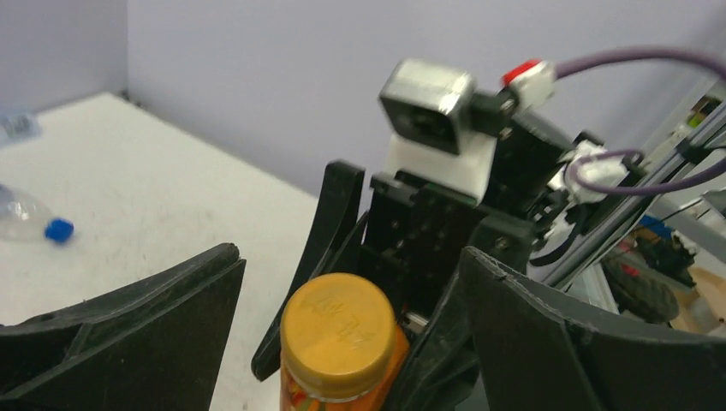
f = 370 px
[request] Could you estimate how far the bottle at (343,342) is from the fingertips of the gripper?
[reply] around 39mm
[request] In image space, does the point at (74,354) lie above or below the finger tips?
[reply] below
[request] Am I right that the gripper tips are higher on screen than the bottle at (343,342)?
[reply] yes
